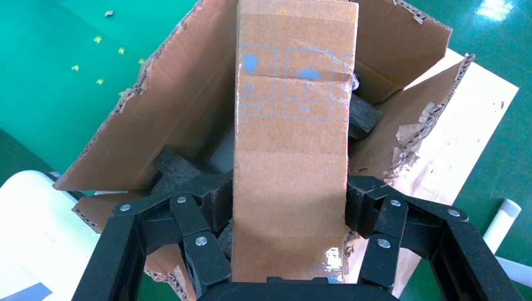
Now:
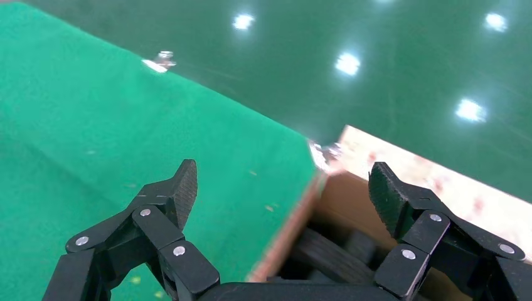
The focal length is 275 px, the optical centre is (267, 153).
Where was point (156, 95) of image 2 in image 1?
out of view
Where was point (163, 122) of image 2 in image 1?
out of view
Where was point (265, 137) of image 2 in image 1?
out of view
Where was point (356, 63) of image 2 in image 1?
out of view
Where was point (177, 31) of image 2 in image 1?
out of view
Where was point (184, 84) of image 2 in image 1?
out of view
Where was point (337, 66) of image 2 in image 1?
out of view
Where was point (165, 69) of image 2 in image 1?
out of view
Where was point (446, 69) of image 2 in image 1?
out of view
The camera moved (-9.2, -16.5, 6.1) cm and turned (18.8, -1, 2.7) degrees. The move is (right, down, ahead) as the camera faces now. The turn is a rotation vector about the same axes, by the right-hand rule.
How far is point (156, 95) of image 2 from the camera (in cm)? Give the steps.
Match in image 1: out of view, so can't triangulate
Depth: about 68.4 cm
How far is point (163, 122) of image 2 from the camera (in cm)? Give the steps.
Match in image 1: out of view, so can't triangulate
Depth: about 64.8 cm
